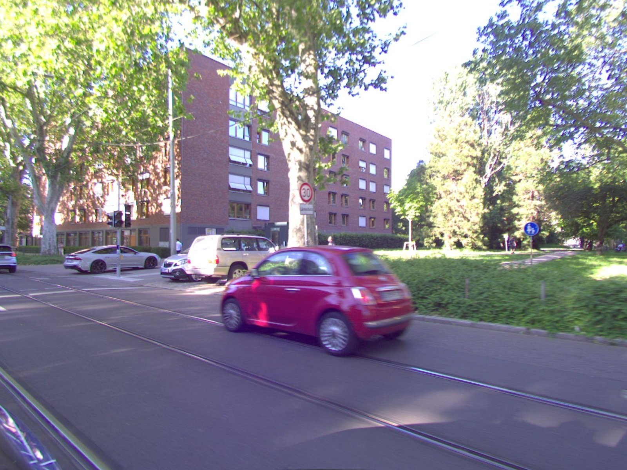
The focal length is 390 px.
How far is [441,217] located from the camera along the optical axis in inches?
1568

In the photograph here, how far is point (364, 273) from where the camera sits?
594cm

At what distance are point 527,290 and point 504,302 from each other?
0.54 m

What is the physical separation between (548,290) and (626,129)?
24289 mm

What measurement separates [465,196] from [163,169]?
31.0m

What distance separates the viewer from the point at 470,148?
39.3 m

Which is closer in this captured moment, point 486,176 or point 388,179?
point 486,176

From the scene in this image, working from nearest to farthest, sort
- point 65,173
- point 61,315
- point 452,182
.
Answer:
point 61,315
point 65,173
point 452,182

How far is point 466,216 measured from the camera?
41.1 meters

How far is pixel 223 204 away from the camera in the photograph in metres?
43.0

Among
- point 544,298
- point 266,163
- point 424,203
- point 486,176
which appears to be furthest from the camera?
point 486,176

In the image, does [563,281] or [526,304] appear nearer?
[526,304]

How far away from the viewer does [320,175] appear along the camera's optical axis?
14959mm

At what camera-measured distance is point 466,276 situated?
9.14m

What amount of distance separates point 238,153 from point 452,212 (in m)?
24.4

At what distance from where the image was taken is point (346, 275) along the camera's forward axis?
5287 millimetres

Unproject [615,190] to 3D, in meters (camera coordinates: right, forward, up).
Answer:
(26.65, 33.53, 3.81)

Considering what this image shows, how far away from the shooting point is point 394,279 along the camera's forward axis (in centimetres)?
491

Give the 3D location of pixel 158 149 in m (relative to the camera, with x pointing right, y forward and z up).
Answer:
(-13.79, 35.49, 7.46)

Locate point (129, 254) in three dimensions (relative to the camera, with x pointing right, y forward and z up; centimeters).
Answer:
(-1036, 2251, -108)

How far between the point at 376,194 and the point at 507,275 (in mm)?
60086

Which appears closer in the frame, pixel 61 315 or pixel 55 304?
pixel 61 315

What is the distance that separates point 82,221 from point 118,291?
4807 cm
